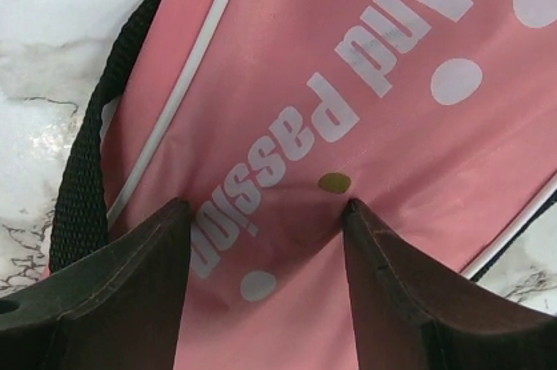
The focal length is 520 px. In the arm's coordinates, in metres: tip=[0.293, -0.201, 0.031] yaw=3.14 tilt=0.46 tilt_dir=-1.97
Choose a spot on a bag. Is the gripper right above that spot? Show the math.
Bag: at (415, 15)
Spot straight below the gripper: (267, 210)
Offset right in the picture ~ 0.037 m
Offset up in the picture ~ 0.055 m
Picture right, in the arm's axes = (cos(yaw), sin(yaw)) = (cos(3.14), sin(3.14)) = (-1.000, 0.002)
Picture up, in the arm's axes = (-sin(yaw), cos(yaw)) = (-0.002, -1.000)
Move = offset right * picture right + offset up * picture up = 0.037 * (-1.000, 0.002) + 0.055 * (-0.002, -1.000) = (-0.037, -0.055) m
Target = tip + move = (0.293, -0.201) + (-0.037, -0.055) = (0.256, -0.256) m
Length of the move = sqrt((-0.037)**2 + (-0.055)**2) = 0.066 m
Lined up (within 0.02 m)? 0.066 >= 0.02, so no
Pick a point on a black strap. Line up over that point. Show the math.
Black strap: at (80, 225)
Spot straight below the gripper: (267, 210)
Offset right in the picture ~ -0.051 m
Offset up in the picture ~ 0.000 m
Picture right, in the arm's axes = (cos(yaw), sin(yaw)) = (cos(3.14), sin(3.14)) = (-1.000, 0.002)
Picture up, in the arm's axes = (-sin(yaw), cos(yaw)) = (-0.002, -1.000)
Move = offset right * picture right + offset up * picture up = -0.051 * (-1.000, 0.002) + 0.000 * (-0.002, -1.000) = (0.051, 0.000) m
Target = tip + move = (0.293, -0.201) + (0.051, 0.000) = (0.344, -0.201) m
Length of the move = sqrt(0.051**2 + 0.000**2) = 0.051 m
Lined up before the move (within 0.02 m)? 0.051 >= 0.02, so no
